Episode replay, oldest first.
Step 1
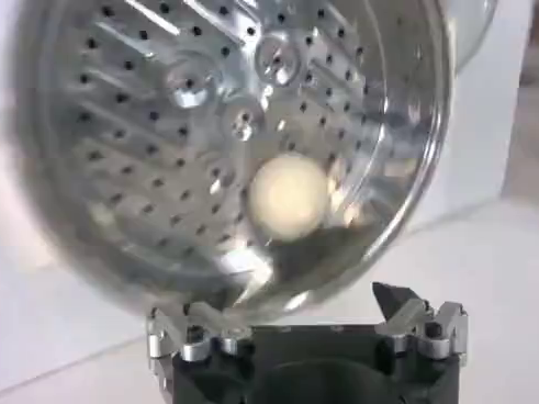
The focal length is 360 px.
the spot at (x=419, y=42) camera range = 27.7 centimeters
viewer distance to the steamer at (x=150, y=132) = 27.3 centimeters
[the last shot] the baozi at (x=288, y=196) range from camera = 30.7 centimeters
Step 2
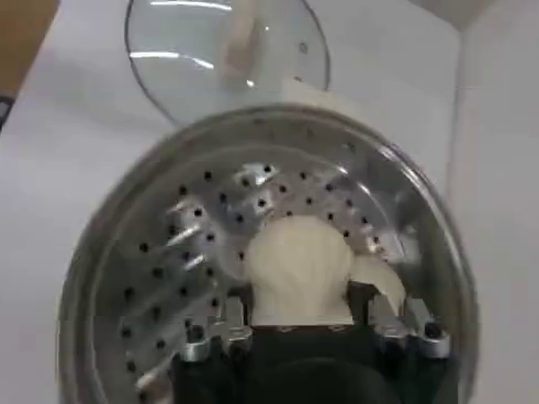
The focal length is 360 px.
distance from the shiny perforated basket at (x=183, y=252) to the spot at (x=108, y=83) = 28.2 centimeters
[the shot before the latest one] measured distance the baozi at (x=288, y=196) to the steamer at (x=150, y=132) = 11.8 centimeters
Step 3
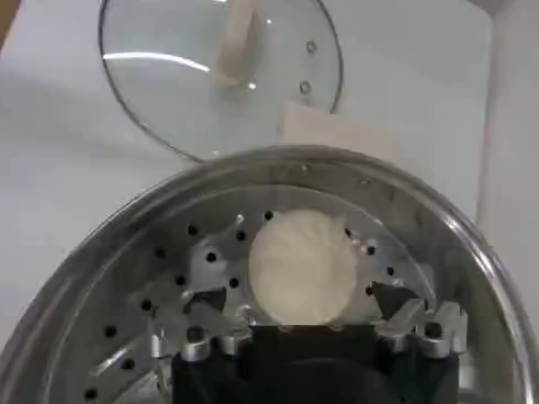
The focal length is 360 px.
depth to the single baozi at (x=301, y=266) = 21.5 centimeters
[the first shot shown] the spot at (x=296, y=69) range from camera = 29.6 centimeters
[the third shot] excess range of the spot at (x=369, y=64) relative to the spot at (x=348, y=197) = 22.0 centimeters
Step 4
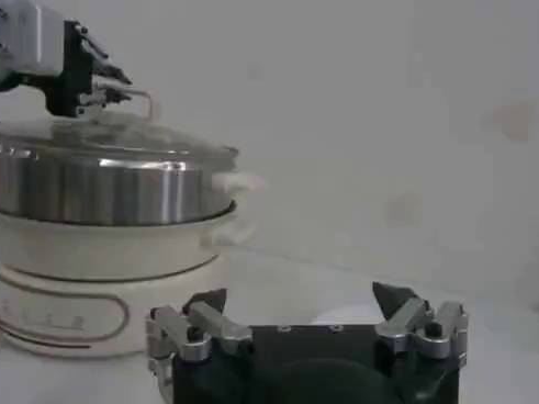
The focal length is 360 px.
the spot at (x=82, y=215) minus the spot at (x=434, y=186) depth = -29.0 centimeters
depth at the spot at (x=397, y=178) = 64.2 centimeters
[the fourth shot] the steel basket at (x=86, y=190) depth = 33.4 centimeters
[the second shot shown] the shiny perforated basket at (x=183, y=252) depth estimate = 28.8 centimeters
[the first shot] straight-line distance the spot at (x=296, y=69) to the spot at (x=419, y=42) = 9.7 centimeters
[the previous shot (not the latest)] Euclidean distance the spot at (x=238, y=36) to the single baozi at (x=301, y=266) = 30.1 centimeters
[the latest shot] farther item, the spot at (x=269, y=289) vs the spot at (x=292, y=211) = The spot at (x=292, y=211)
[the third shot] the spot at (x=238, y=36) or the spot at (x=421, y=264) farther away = The spot at (x=238, y=36)
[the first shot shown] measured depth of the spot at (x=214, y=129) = 29.0 centimeters
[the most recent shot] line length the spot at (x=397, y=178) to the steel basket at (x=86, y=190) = 50.2 centimeters
